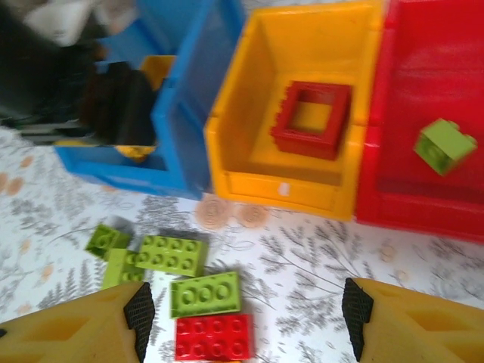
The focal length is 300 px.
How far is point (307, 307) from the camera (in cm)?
23.6
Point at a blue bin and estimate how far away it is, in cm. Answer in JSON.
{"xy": [199, 30], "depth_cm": 24.4}
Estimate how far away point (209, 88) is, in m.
0.275
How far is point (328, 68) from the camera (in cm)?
30.8
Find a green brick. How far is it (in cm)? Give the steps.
Position in the image: (207, 295)
Edge pixels: (202, 277), (206, 314)
Span in the image = sqrt((206 - 202)**2 + (314 - 277)**2) = 37 px
Real span ~ 3.1 cm
Distance = focal length * real span / span in the image = 300 * 3.1 / 37 = 25.1 cm
